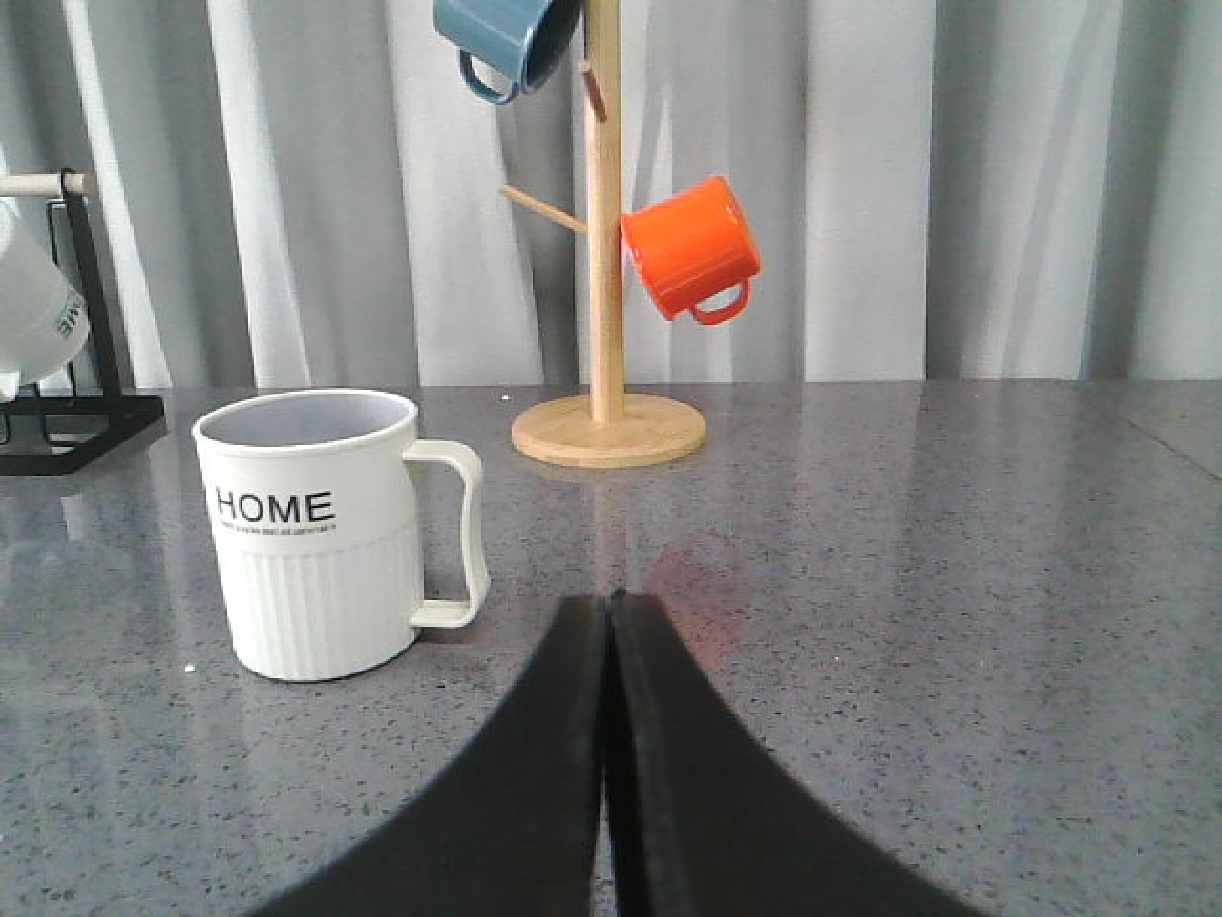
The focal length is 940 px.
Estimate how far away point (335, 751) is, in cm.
32.4
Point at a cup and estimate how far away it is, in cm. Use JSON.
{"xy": [308, 486], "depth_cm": 33.3}
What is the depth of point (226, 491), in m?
0.34
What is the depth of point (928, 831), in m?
0.28
